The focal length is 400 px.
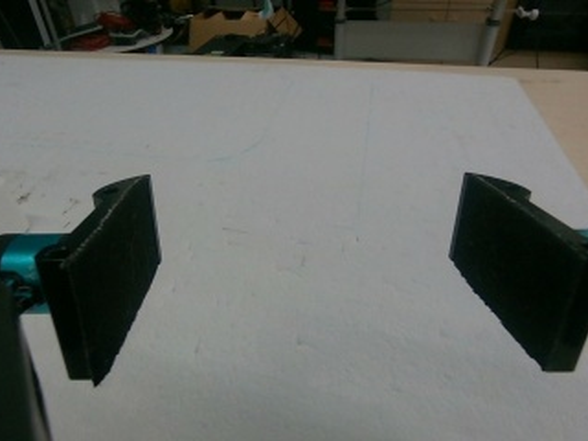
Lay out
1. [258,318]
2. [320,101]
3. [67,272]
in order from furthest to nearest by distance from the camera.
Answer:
[320,101], [258,318], [67,272]

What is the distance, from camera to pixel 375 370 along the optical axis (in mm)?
135

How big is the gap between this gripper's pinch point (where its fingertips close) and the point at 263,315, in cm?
5.2

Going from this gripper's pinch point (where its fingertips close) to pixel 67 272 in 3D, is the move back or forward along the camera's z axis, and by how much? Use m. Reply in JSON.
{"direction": "back", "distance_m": 0.045}

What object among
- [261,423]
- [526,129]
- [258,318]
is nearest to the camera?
[261,423]

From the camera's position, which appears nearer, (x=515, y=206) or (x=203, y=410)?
(x=515, y=206)

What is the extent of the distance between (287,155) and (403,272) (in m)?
0.113

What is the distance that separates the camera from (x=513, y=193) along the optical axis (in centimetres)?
9.2

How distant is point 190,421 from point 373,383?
0.060m

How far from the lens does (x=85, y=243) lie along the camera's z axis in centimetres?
7.3

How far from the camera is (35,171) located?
0.789ft

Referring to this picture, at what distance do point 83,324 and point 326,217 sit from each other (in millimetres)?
141

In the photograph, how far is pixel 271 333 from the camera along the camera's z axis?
0.483 feet

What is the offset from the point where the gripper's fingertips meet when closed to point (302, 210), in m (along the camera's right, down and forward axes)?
(0.001, -0.014, 0.092)

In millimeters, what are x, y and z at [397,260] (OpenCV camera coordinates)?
(45, 17, 176)

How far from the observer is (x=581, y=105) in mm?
304

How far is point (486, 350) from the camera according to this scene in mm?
141

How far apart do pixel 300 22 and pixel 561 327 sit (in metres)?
2.823

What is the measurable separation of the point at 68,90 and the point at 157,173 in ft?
0.636

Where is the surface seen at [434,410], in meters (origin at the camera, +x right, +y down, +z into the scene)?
(0.043, 0.059, 0.124)

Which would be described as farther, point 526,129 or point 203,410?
point 526,129

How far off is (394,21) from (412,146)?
1.782m

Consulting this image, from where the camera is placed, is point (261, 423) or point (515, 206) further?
point (261, 423)

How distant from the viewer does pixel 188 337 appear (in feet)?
0.478

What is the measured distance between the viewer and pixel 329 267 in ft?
0.569

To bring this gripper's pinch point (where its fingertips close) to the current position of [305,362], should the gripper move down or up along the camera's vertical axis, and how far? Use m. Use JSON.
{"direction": "down", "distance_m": 0.040}

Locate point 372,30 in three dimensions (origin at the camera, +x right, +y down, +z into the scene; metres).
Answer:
(0.348, -0.852, 1.802)
